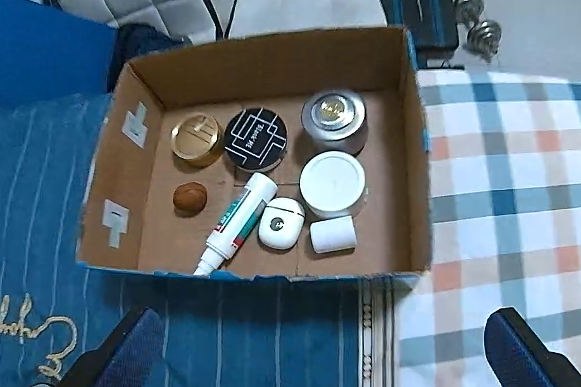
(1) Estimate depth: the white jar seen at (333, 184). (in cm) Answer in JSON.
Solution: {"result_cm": 42.6}
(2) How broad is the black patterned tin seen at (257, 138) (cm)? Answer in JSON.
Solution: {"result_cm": 8.0}
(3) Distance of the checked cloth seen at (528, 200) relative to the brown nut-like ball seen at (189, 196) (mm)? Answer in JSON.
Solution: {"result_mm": 410}
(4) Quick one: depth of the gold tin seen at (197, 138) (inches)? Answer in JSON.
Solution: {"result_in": 19.1}
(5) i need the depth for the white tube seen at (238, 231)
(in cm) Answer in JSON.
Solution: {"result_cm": 43.6}
